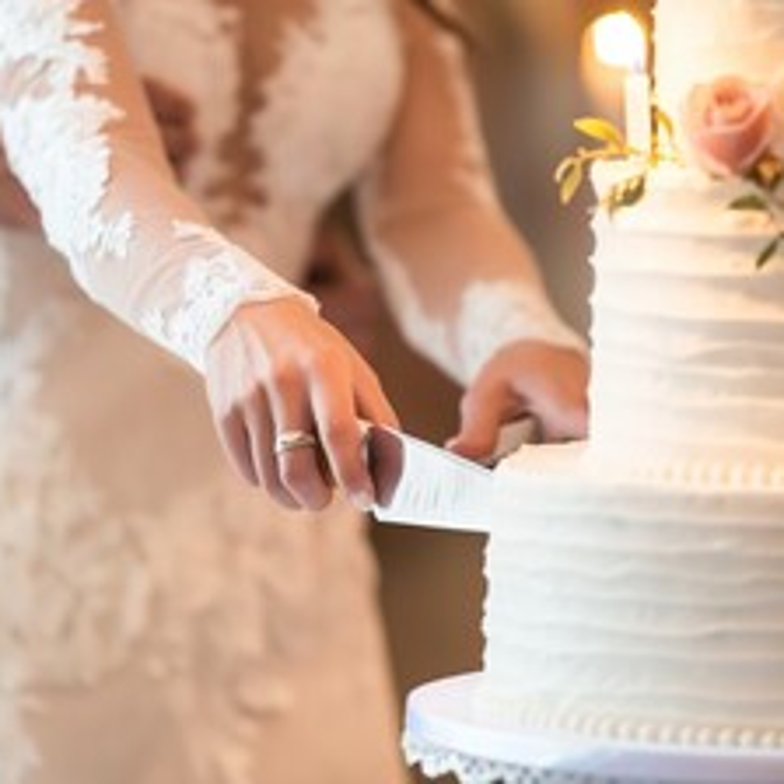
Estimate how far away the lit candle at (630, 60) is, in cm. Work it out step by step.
Opposite edges: (618, 10), (633, 151)
Real size ≈ 12.4 cm
Size in pixels = √((633 - 618)² + (151 - 10)²) = 142 px
Focal length ≈ 3720 px
Depth = focal length × real size / size in pixels = 3720 × 12.4 / 142 = 324.8 cm
